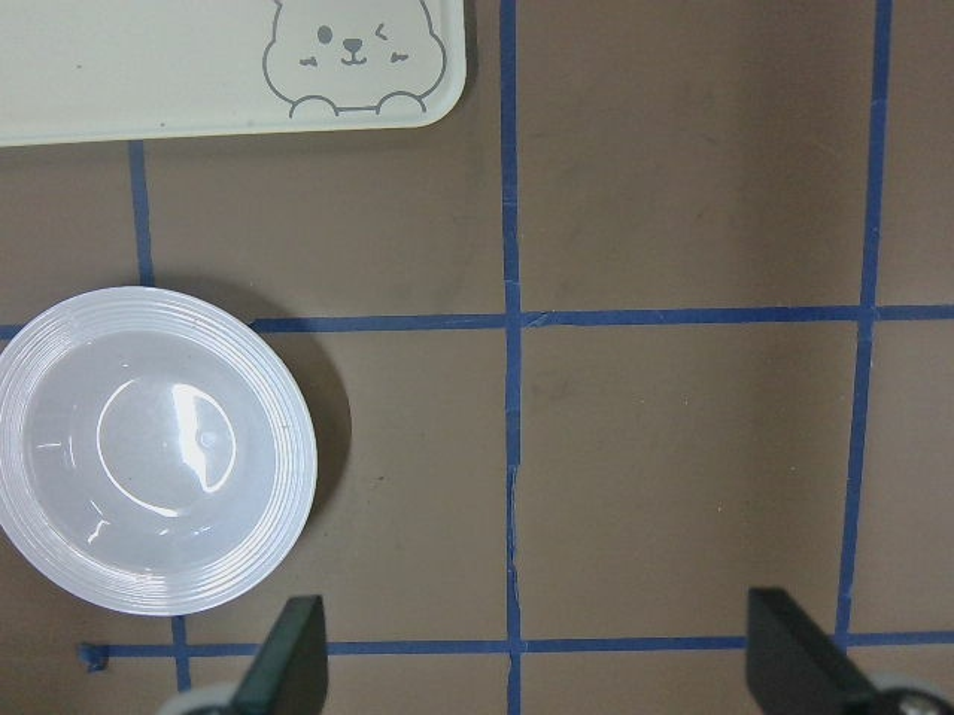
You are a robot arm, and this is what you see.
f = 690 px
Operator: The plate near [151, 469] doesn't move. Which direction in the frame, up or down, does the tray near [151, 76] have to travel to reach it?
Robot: down
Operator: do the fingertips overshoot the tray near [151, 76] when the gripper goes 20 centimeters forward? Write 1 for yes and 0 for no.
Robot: 0
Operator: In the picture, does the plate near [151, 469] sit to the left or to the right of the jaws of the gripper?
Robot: left
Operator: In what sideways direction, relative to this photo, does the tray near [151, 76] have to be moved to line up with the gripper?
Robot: right
